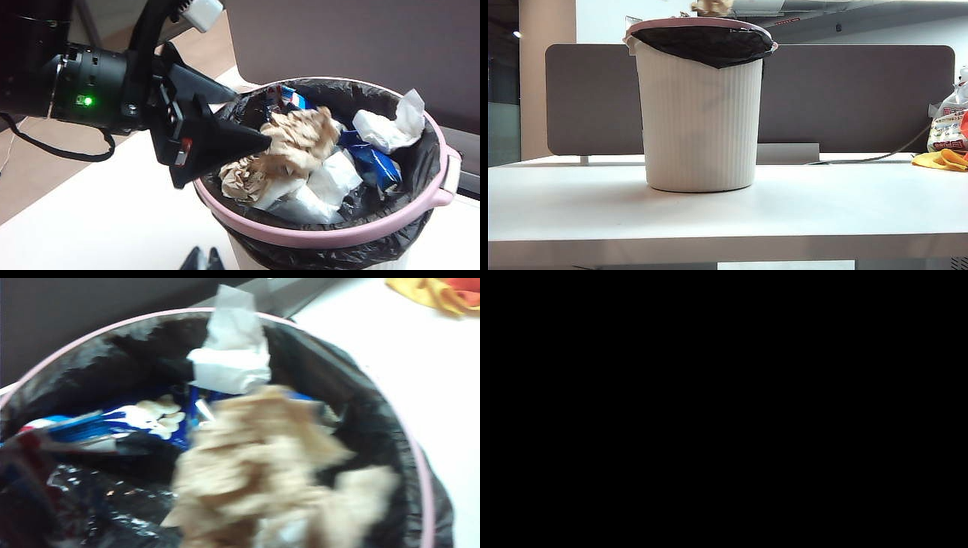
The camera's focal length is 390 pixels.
**Question:** how much do we shift the wrist sideways to center the fingers on the ball at x=289, y=148
**Answer:** 4.9 cm to the right

**Question:** From the tips of the fingers, how far forward along the approach axis is the ball at x=289, y=148?
**Answer:** ~20.5 cm

